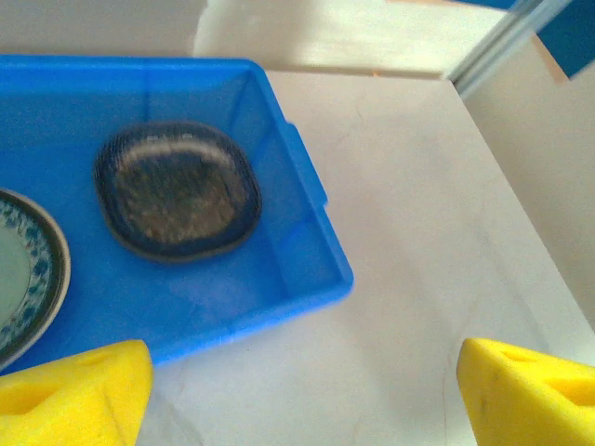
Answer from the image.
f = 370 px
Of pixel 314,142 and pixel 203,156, pixel 314,142 is lower.
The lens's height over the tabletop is 34 centimetres.
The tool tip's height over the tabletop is 25 centimetres.
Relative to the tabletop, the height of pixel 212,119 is 3 centimetres.
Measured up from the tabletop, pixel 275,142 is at 8 centimetres.
